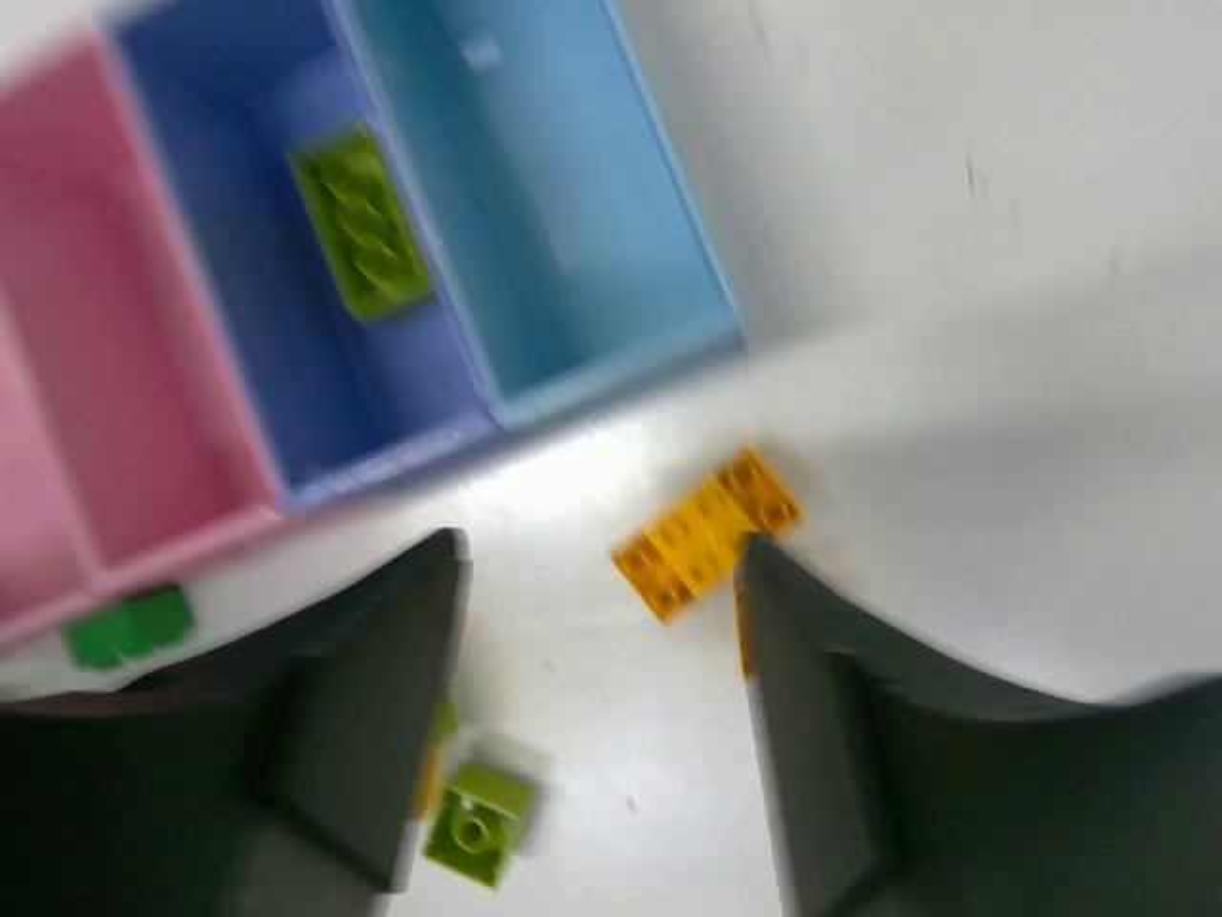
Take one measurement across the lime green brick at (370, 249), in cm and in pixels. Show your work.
True span ≈ 6.9 cm
Endpoints: (330, 143), (394, 311)
Span in pixels = √((394 − 330)² + (311 − 143)²) = 180 px
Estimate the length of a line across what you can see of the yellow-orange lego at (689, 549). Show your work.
True span ≈ 5.9 cm
Endpoints: (638, 590), (776, 481)
Span in pixels = √((776 − 638)² + (590 − 481)²) = 176 px
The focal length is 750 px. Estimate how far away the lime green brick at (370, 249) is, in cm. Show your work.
Distance = focal length × true span ÷ span in pixels = 750 × 6.9 ÷ 180 = 28.8 cm
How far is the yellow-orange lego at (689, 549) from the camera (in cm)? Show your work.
Distance = focal length × true span ÷ span in pixels = 750 × 5.9 ÷ 176 = 25.1 cm
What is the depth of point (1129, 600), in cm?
24.4
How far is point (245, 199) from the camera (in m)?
0.264
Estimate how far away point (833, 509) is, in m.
0.260
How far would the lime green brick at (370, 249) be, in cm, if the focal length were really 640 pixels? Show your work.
Distance = focal length × true span ÷ span in pixels = 640 × 6.9 ÷ 180 = 24.5 cm
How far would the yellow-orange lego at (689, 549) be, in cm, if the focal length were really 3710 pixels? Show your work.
Distance = focal length × true span ÷ span in pixels = 3710 × 5.9 ÷ 176 = 124.4 cm
